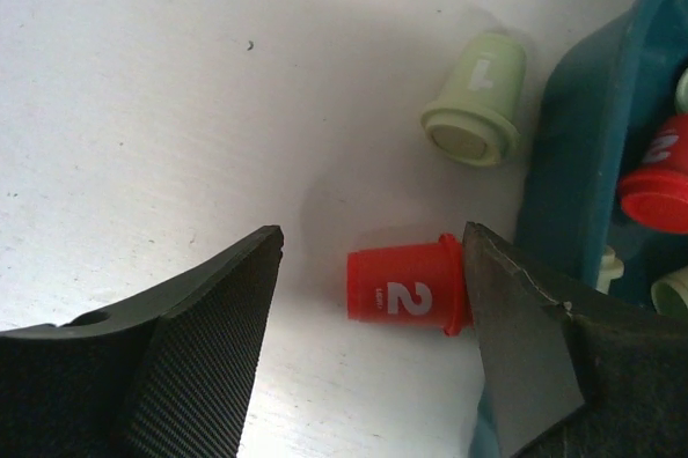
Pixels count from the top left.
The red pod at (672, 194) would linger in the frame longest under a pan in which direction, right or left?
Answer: right
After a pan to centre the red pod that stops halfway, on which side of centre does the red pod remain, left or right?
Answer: right
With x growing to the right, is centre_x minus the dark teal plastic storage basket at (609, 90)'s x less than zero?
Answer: yes
